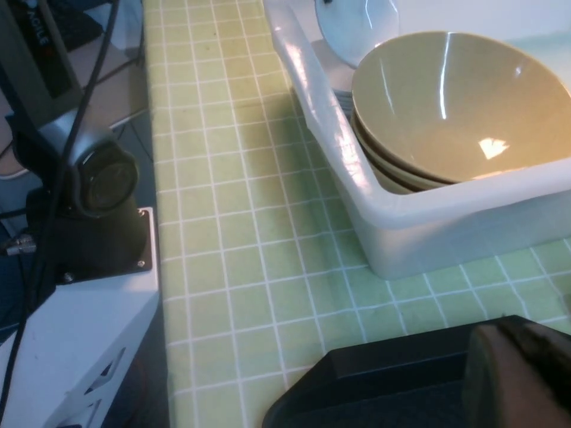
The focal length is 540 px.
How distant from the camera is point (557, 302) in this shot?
0.460 metres

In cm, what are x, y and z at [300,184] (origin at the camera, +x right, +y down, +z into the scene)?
(1.6, -3.2, 57.9)

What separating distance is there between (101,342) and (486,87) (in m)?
0.442

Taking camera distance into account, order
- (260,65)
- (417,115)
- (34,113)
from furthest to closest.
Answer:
(260,65) → (417,115) → (34,113)

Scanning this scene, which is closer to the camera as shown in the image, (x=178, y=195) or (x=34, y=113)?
(x=34, y=113)

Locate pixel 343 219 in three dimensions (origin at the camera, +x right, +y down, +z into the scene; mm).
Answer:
(59, 5, 545)

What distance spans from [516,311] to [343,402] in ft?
0.563

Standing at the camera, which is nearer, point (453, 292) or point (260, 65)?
point (453, 292)

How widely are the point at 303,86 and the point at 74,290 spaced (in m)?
0.304

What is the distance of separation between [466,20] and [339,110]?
348 millimetres

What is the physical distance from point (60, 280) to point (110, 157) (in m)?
0.157

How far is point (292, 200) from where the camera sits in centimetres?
56.6

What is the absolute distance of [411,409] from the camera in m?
0.419

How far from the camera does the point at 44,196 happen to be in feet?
1.504

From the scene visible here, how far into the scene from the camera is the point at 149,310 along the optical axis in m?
0.534

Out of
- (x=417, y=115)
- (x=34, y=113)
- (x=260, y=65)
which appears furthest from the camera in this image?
(x=260, y=65)

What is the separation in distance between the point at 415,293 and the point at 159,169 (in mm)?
310

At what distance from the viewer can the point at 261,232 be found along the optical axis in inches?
21.37

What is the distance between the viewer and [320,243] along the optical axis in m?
0.529

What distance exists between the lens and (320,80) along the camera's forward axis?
0.464 metres

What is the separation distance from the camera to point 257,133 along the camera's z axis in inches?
24.99

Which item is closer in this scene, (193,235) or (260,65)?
(193,235)

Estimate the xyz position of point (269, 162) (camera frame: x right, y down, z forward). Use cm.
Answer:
(-1.7, -5.7, 60.3)
